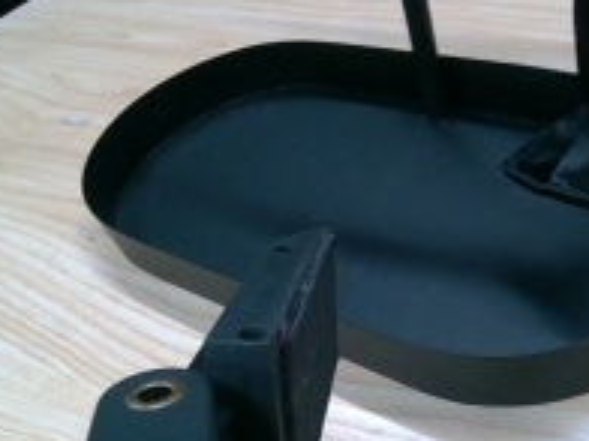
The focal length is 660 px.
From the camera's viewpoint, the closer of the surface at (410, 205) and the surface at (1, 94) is the surface at (410, 205).
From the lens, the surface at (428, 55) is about 12 inches away.
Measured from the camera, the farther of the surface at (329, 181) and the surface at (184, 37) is the surface at (184, 37).
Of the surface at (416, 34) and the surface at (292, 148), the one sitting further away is the surface at (292, 148).
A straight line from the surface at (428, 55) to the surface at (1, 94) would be 14 inches long.
